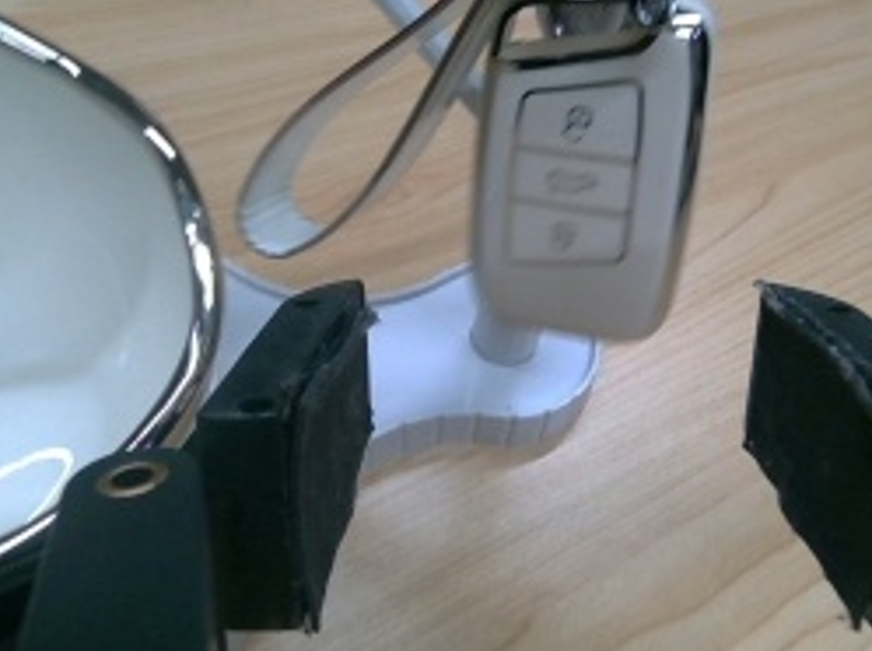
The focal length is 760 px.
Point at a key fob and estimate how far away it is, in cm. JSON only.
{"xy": [593, 117], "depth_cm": 12.8}
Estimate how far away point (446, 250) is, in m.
0.266
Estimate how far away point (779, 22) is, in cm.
39.8
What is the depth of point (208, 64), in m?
0.311
